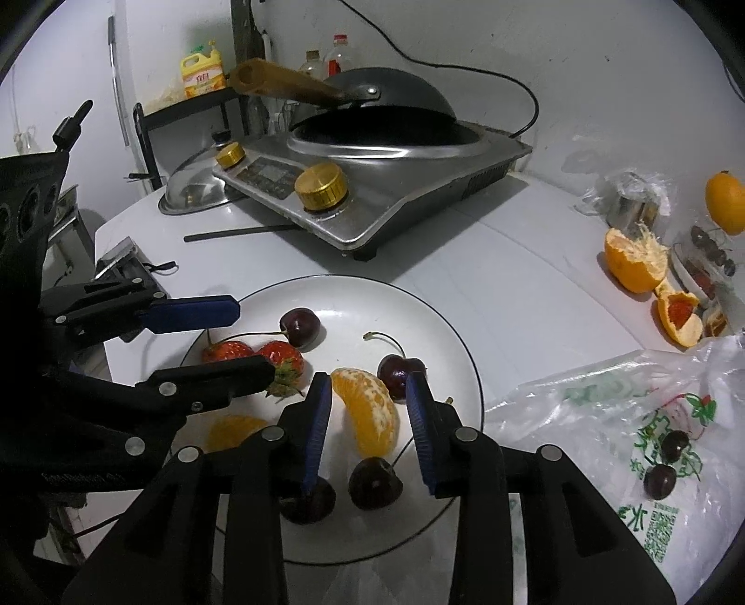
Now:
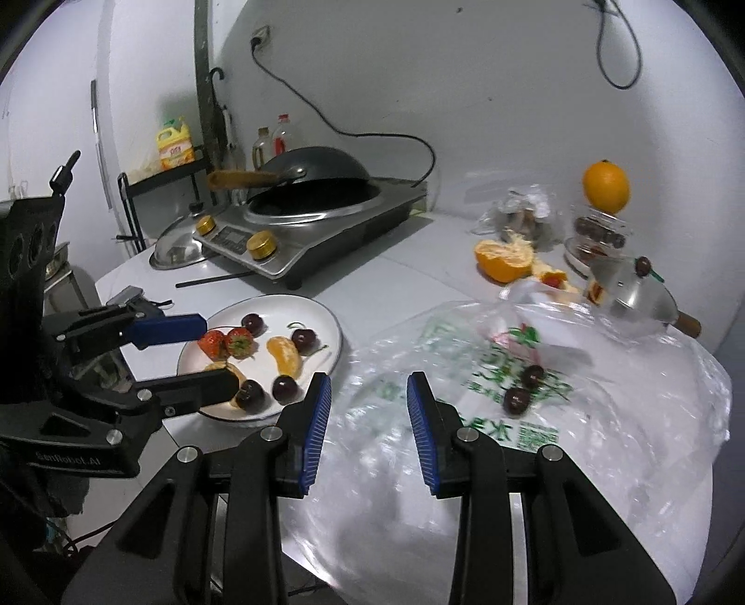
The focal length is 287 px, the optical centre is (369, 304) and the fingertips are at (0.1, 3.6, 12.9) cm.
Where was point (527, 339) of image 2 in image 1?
[703, 413]
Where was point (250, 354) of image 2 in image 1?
[298, 390]
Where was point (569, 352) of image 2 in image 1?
[723, 429]
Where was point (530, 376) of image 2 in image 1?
[676, 446]
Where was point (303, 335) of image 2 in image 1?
[403, 372]
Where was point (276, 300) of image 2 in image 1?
[344, 287]
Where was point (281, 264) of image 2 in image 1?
[354, 224]
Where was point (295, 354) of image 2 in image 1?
[392, 413]
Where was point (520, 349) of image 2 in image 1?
[683, 418]
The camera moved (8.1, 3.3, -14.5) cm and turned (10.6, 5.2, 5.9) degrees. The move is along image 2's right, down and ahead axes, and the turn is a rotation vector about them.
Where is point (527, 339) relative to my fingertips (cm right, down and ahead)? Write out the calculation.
Same point in image 1: (703, 413)
Lens distortion: too large to triangulate
Estimated depth ≈ 22.6 cm
Right of the camera ≈ 14.0 cm
Down from the camera ≈ 3.0 cm
Offset = (right, down, depth) − fingertips = (14.0, 3.0, 22.6) − (0.1, 3.6, 12.9) = (13.9, -0.6, 9.7) cm
Between the fingers? no
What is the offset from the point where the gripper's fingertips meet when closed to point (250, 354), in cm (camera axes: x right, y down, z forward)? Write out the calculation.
Same point in image 1: (298, 390)
Lens distortion: small
Corrected for the turn = (298, 390) rotated by (-10.6, -5.2, -5.9) degrees = (276, 465)
Parallax in y = 465 − 354 = 111 px
Pixels from centre = 465 − 304 = 161 px
Depth = (focal length × move down − pixels from centre × move ahead) / parallax = (287 × 3.3 − 161 × (-14.5)) / 111 = (947.1 − (-2334.5)) / 111 = 3281.6 / 111 = 29.6 cm
Right of the camera ≈ -13.1 cm
Down from the camera ≈ 5.5 cm
Offset = (right, down, depth) − fingertips = (-13.1, 5.5, 29.6) − (0.1, 3.6, 12.9) = (-13.2, 1.9, 16.7) cm
Between the fingers? no
